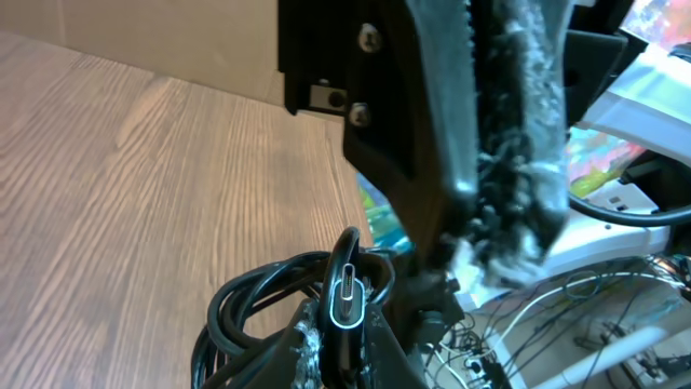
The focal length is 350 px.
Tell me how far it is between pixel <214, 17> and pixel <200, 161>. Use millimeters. Straight line: 288 millimeters.
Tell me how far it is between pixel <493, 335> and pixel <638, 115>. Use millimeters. Straight line: 1651 millimeters.
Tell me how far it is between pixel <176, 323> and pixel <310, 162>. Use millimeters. Straight line: 397 millimeters.
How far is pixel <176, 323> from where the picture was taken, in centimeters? 39.1 centimeters from the camera.
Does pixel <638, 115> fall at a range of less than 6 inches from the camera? No.
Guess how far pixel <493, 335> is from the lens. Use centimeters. 163.3 centimeters, roughly.
